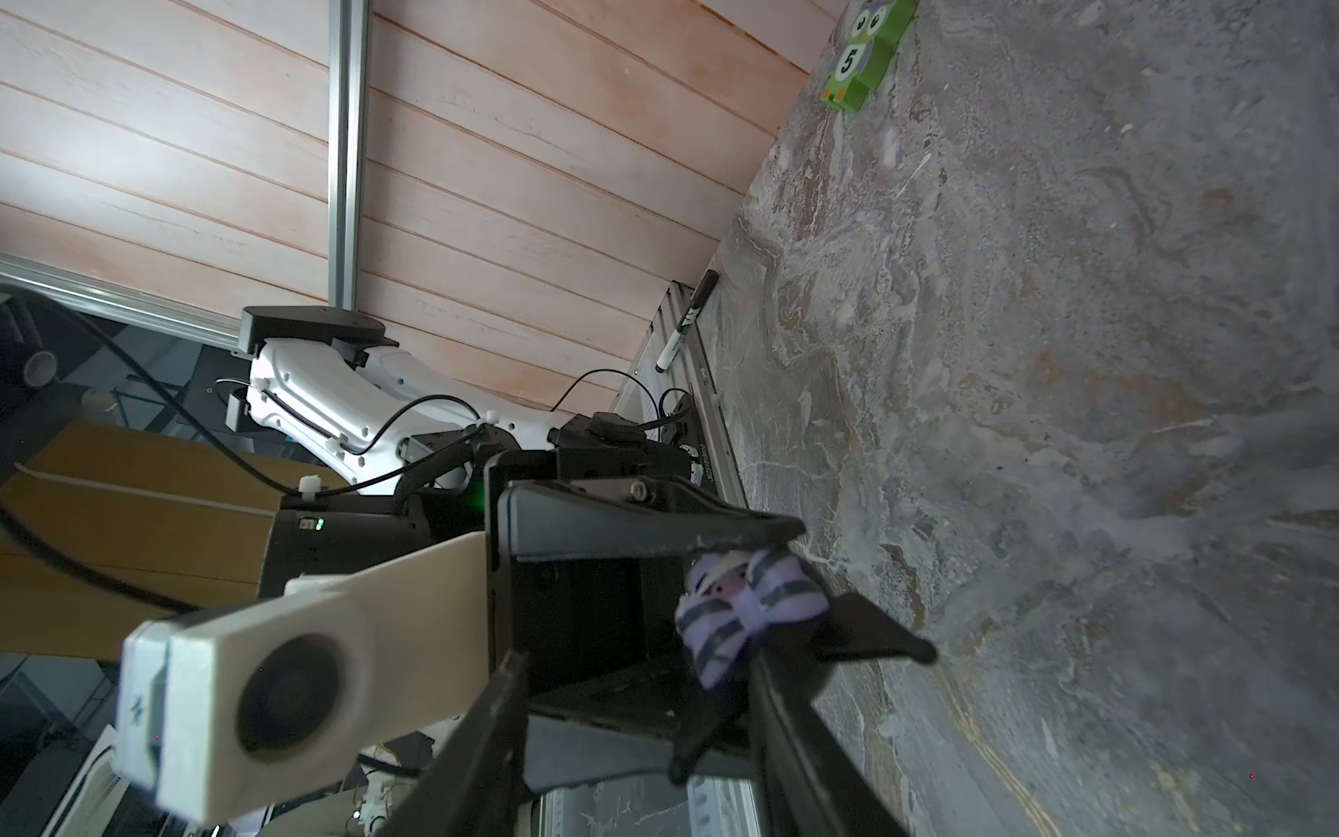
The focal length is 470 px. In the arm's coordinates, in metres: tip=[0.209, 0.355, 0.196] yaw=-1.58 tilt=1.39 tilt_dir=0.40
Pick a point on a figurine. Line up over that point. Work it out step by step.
Figurine: at (747, 617)
Spot straight below the gripper: (1148, 733)
Offset right in the image ≈ 0.017 m (measured parallel to the ground, though from here the point appears left of the landing spot)
Offset up in the image ≈ 0.009 m
Image right, in the arm's axes = (cos(yaw), sin(yaw)) = (cos(-1.58), sin(-1.58)) = (-0.009, -1.000)
Image up, in the arm's axes = (-sin(yaw), cos(yaw)) = (1.000, -0.009)
Move = offset right × image right + offset up × image up = 0.017 × (-0.009, -1.000) + 0.009 × (1.000, -0.009) = (0.009, -0.017) m
Goal = tip + move = (0.209, 0.355) + (0.009, -0.017) = (0.218, 0.338) m
Distance to move = √(0.009² + (-0.017)²) = 0.019 m
Lined up already (within 0.02 m)? 0.019 < 0.02, so yes
